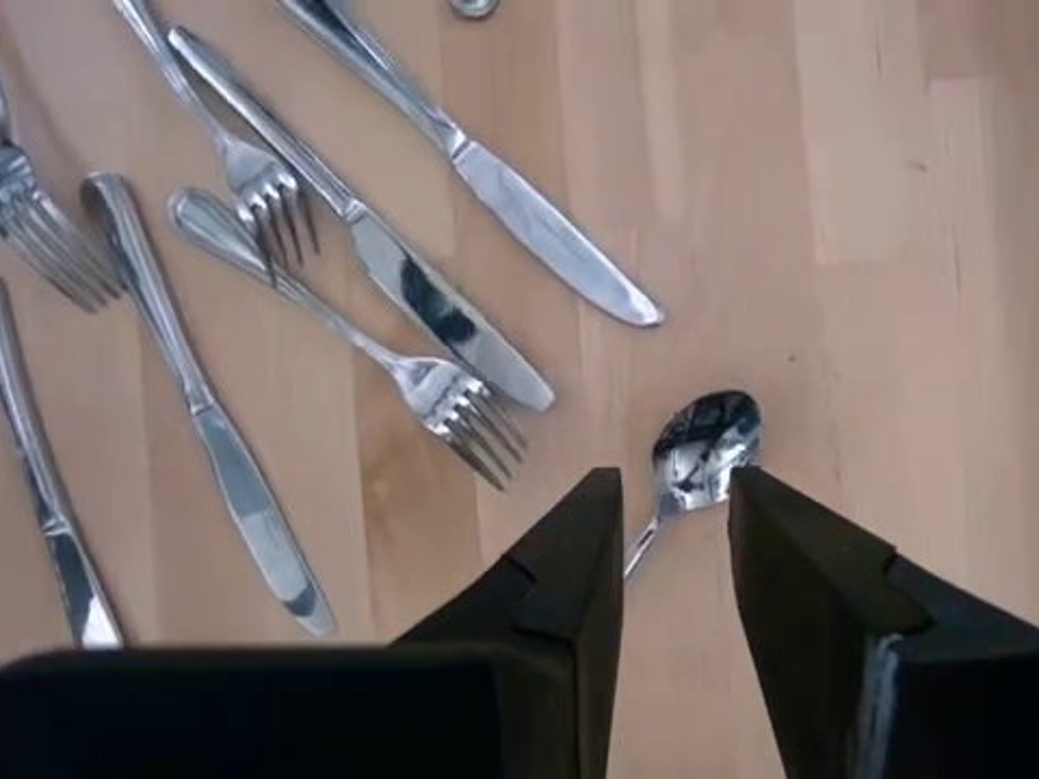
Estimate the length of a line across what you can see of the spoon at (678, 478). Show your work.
Actual span ≈ 3.0 cm
Edge pixels: (652, 455), (711, 506)
Apparent span = √((711 - 652)² + (506 - 455)²) = 78 px
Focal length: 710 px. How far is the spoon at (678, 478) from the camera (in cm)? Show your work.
Distance from the camera = focal length · actual span / apparent span = 710 · 3.0 / 78 = 27.3 cm
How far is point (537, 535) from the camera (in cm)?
8.1
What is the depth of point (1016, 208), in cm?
27.0
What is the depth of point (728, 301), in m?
0.278
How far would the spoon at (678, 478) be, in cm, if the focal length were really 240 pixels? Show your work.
Distance from the camera = focal length · actual span / apparent span = 240 · 3.0 / 78 = 9.2 cm
